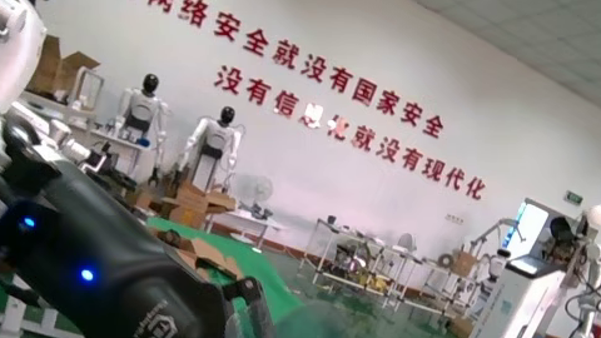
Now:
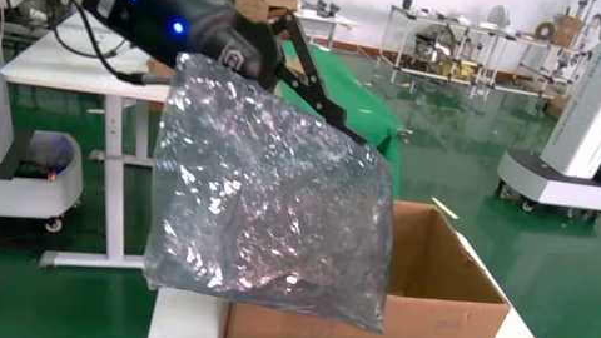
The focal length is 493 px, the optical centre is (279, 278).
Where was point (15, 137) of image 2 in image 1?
out of view
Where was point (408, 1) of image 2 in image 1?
[333, 218]
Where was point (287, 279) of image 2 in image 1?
out of view
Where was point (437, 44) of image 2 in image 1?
[355, 256]
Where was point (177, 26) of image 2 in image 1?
[86, 274]
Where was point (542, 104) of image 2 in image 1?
[444, 321]
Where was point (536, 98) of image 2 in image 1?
[439, 315]
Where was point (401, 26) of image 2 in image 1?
[325, 237]
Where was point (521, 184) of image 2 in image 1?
out of view
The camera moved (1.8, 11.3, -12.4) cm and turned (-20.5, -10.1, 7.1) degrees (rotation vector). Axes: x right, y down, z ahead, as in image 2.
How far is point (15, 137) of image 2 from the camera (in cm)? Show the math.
In image 1: out of view, so can't triangulate
Depth by eye ≈ 207.6 cm
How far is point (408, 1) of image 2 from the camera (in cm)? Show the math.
In image 1: (333, 218)
Lens distortion: small
With the camera's turn undone = (333, 218) rotated by (20.5, 10.1, -7.1) degrees = (415, 2)
Disparity in x = 415 − 408 = 7 px, too small to triangulate
Depth by eye ≈ 602.1 cm
